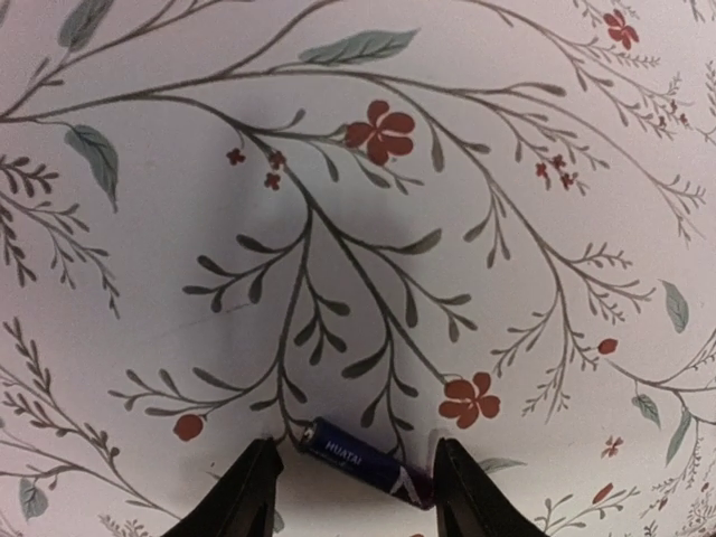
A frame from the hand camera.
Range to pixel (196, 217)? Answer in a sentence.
From the viewpoint of this photo, pixel (196, 217) is 8.4 centimeters away.

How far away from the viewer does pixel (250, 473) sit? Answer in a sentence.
Along the camera's viewing axis, pixel (250, 473) is 7.3 centimeters out.

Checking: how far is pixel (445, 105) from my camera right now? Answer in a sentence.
Pixel (445, 105) is at a depth of 8.4 centimeters.

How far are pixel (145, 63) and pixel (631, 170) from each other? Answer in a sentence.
The vector from pixel (145, 63) to pixel (631, 170) has a length of 13.7 centimeters.

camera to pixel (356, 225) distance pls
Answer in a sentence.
The depth of pixel (356, 225) is 8.7 centimeters.

